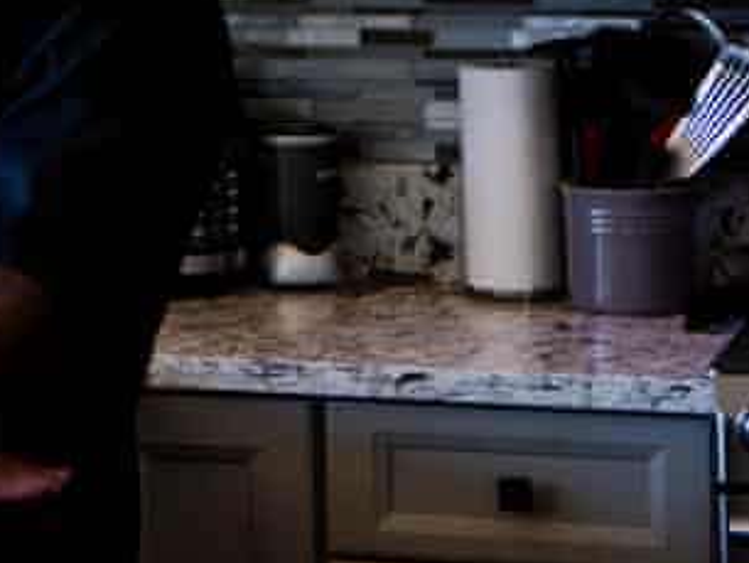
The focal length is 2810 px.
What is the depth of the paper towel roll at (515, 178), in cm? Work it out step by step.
Opposite edges: (506, 61), (512, 300)
True span ≈ 30.7 cm
Span in pixels = sqrt((512 - 506)^2 + (300 - 61)^2) = 239 px
Depth = focal length * true span / span in pixels = 2810 * 30.7 / 239 = 360.9 cm
